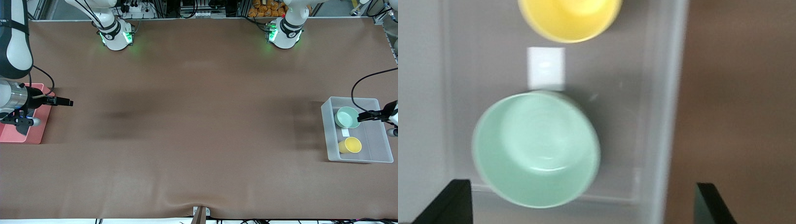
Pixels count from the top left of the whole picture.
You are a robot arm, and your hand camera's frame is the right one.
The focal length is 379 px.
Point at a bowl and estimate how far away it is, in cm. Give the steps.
Pixel: (538, 149)
Endpoints: (517, 94), (554, 206)
Apparent span = √((554 − 517)² + (206 − 94)²) = 118 px
Actual span ≈ 11.9 cm
Depth = focal length × actual span / apparent span = 379 × 11.9 / 118 = 38.2 cm
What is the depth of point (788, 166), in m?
0.398
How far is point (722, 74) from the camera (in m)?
0.381
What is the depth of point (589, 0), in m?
0.369
